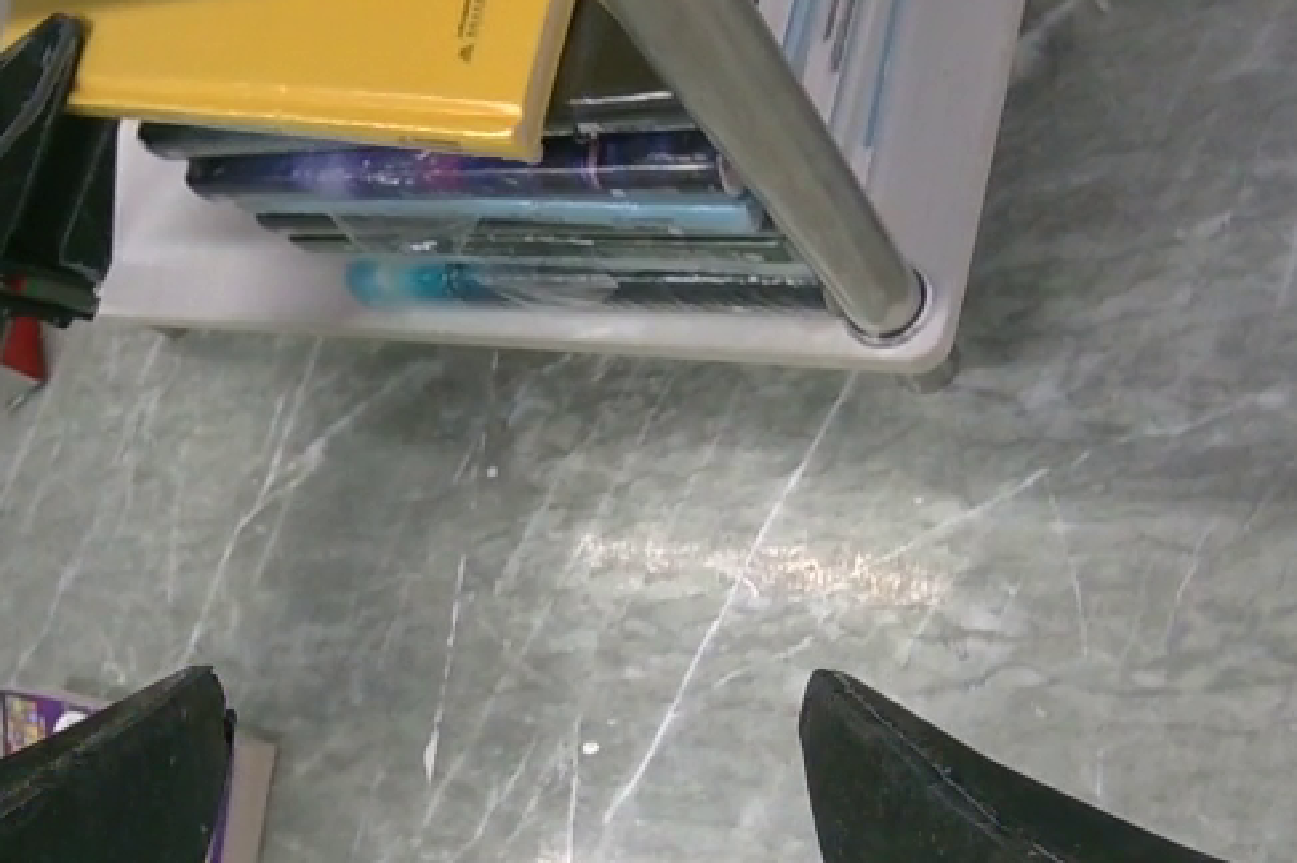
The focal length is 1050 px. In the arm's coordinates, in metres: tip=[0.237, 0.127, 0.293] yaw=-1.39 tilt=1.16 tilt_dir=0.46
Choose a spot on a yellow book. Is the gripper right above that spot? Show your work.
Yellow book: pixel (358, 38)
Spot straight below the gripper: (955, 750)
Gap right in the picture ≈ -0.093 m
Gap up in the picture ≈ 0.185 m
Picture right, in the arm's axes = (cos(yaw), sin(yaw)) = (cos(-1.39), sin(-1.39)) = (0.180, -0.984)
Picture up, in the arm's axes = (-sin(yaw), cos(yaw)) = (0.984, 0.180)
Move = gap right × picture right + gap up × picture up = -0.093 × (0.180, -0.984) + 0.185 × (0.984, 0.180) = (0.165, 0.125) m
New position = tip + move = (0.237, 0.127) + (0.165, 0.125) = (0.402, 0.252) m
Distance to move = √(0.165² + 0.125²) = 0.207 m
Lined up (within 0.02 m)? 0.207 ≥ 0.02, so no
